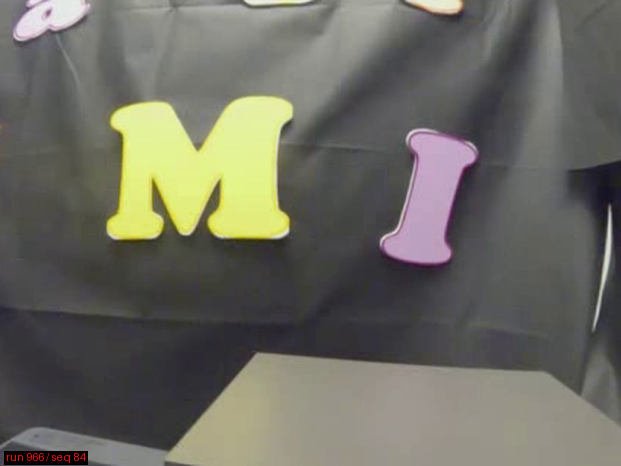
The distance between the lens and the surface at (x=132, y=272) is 32.3 inches.
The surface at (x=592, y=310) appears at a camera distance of 29.6 inches.
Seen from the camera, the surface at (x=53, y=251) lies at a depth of 32.6 inches.
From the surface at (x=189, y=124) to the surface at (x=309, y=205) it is 11.0 inches.
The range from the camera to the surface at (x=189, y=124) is 33.1 inches.
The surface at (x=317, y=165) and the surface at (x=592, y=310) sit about 22.5 inches from each other.
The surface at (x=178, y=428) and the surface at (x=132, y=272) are 13.3 inches apart.
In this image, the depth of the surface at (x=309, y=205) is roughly 32.3 inches.
